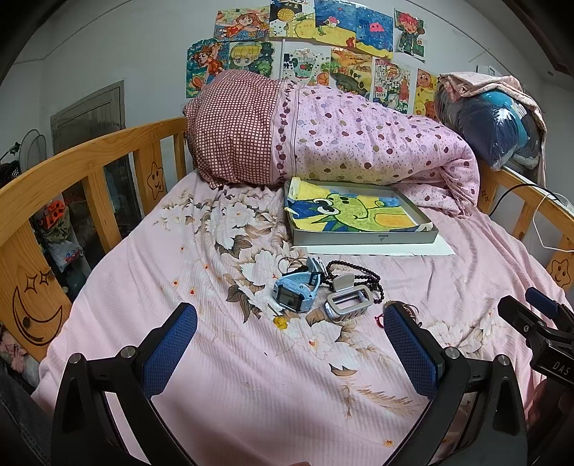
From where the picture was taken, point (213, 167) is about 560 mm away.
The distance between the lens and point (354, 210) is 542 mm.
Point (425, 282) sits 339 mm from the camera.
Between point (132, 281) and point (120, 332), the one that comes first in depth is point (120, 332).
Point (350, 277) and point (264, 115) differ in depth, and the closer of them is point (350, 277).
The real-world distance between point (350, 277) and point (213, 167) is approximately 471 mm.
